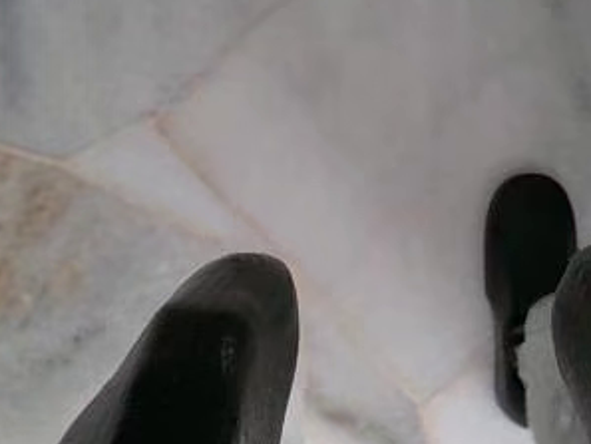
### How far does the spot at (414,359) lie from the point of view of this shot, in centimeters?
66.0 centimeters.

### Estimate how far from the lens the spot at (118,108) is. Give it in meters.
0.690 meters or so.

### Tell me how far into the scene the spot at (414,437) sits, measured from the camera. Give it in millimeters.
I'd say 663 millimeters.

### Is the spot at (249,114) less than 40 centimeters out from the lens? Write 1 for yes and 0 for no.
0

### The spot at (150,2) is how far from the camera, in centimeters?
The spot at (150,2) sits about 67.9 centimeters away.

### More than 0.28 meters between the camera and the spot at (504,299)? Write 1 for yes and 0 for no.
1

